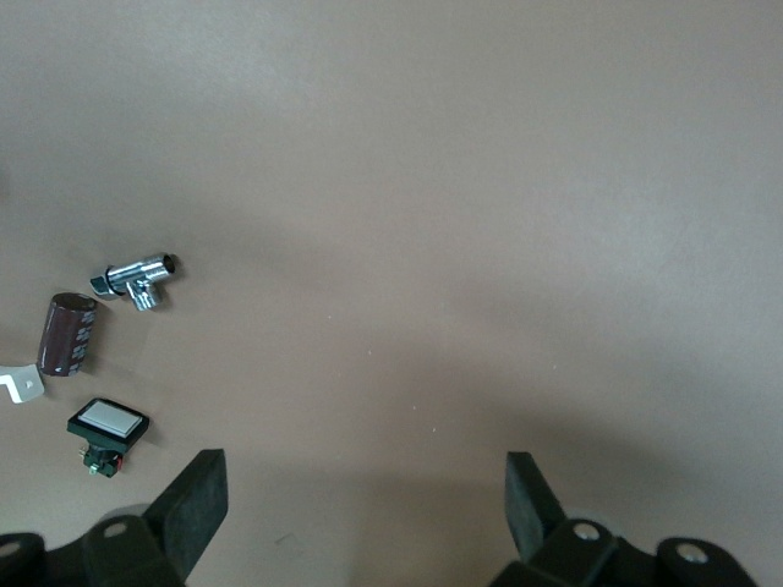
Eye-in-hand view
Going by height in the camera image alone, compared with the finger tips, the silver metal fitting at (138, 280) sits higher.
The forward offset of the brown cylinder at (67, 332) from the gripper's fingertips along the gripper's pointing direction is 19.8 cm.
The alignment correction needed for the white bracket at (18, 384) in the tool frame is 29.2 cm left and 2.5 cm down.
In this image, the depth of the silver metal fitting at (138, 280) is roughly 35.2 cm.
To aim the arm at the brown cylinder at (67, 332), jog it 24.1 cm left and 1.9 cm up.
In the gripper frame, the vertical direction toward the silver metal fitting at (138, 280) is up.
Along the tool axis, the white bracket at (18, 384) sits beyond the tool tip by 21.1 cm.
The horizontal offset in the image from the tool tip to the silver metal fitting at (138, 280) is 18.2 cm left.
